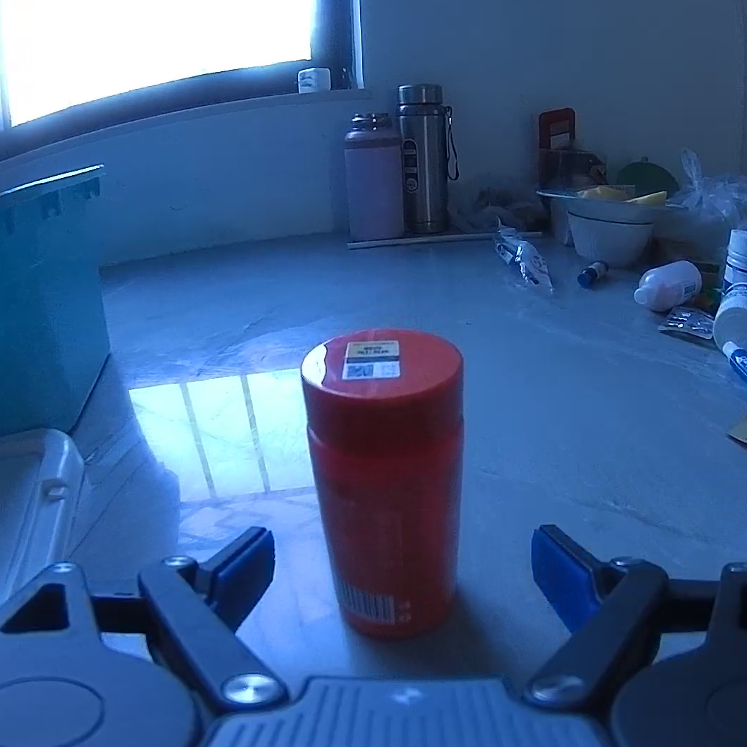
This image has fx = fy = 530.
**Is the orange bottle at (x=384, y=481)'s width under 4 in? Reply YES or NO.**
YES

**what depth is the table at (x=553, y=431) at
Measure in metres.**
0.308

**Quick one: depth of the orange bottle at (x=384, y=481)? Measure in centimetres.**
14.8

